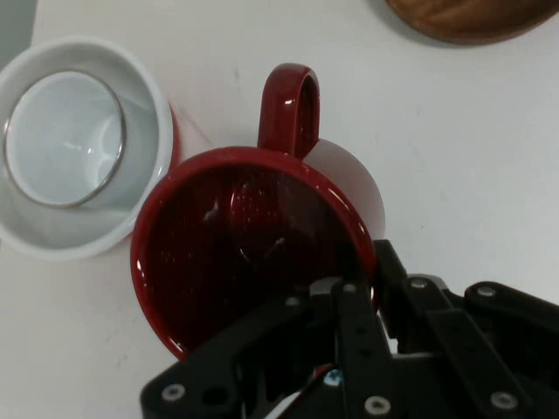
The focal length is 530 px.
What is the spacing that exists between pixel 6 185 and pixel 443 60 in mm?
295

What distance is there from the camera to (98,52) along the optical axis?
349 millimetres

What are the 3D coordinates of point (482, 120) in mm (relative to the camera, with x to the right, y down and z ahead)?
(126, -55, 330)

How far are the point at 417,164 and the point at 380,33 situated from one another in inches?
3.63

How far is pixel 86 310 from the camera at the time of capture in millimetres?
384

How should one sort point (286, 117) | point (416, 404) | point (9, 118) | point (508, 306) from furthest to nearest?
point (9, 118)
point (286, 117)
point (508, 306)
point (416, 404)

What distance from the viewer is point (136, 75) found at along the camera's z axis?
1.122 feet

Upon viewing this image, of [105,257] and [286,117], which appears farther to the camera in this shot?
[105,257]

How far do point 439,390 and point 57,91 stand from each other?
1.063ft

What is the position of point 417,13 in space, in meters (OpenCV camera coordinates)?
(0.086, -0.123, 0.334)

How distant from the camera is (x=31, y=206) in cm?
35.8

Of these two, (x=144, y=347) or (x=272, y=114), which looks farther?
(x=144, y=347)

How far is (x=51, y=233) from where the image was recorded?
35.7 centimetres

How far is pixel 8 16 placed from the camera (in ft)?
1.425

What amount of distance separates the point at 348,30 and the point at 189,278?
217mm

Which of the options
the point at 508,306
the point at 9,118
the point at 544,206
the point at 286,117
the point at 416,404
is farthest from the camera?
the point at 9,118

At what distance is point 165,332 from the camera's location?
20.4 cm

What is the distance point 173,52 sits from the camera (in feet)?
1.283

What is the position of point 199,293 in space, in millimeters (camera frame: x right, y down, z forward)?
(-35, 37, 229)

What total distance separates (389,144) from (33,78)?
0.240 m

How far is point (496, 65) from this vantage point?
33.2 cm

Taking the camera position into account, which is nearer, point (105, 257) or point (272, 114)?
point (272, 114)

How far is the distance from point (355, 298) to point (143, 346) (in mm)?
267
